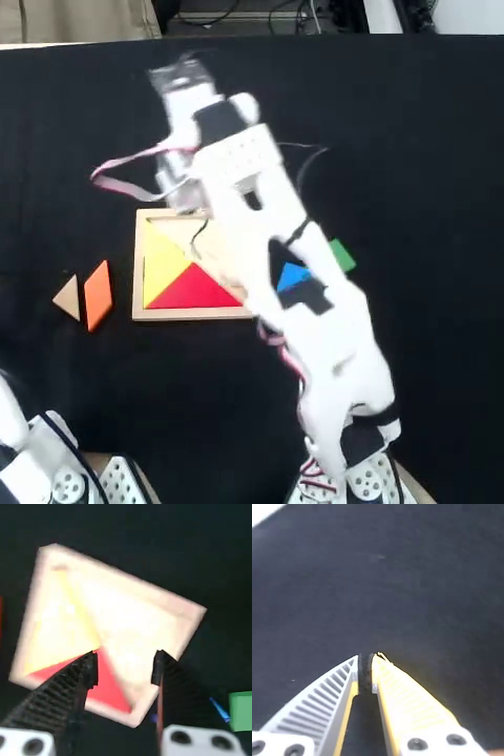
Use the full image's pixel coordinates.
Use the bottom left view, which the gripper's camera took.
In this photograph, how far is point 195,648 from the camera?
7.82 inches

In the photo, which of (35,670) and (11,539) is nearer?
(11,539)

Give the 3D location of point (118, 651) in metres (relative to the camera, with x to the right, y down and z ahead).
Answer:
(-0.007, 0.018, 0.197)

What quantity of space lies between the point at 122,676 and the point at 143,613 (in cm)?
5.8

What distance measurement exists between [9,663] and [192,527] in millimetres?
181

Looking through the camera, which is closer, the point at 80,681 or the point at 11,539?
the point at 80,681

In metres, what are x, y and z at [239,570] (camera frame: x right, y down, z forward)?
(0.082, -0.043, 0.177)

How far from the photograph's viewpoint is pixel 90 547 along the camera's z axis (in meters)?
0.171

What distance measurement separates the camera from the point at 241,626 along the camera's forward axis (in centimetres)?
19.2

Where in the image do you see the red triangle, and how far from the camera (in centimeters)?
(106,684), 20.7 centimeters

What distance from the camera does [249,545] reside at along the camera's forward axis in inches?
6.72

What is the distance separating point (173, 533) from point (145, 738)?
18.2 centimetres

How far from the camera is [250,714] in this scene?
0.678 ft

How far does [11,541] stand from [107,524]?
0.071m

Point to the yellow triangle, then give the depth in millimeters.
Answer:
(60,630), 191 millimeters

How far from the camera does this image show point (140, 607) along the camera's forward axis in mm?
185

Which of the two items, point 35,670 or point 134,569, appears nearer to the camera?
point 134,569

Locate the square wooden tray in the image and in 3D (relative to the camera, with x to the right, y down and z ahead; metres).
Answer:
(138,625), at (0.010, -0.004, 0.189)

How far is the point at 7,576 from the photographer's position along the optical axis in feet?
0.583

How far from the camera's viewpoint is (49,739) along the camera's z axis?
74mm
